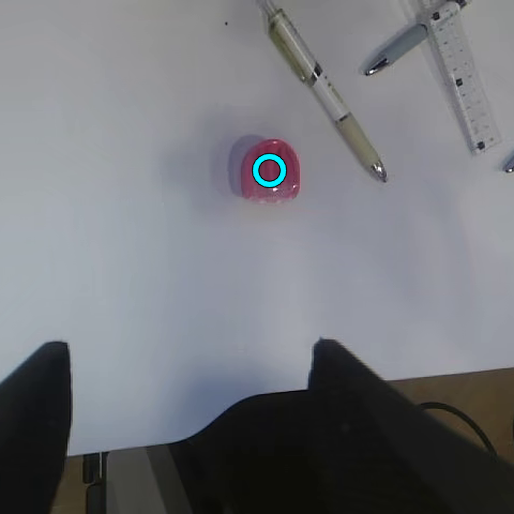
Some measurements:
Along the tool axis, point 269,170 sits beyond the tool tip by 0.237 meters.
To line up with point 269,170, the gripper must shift right.
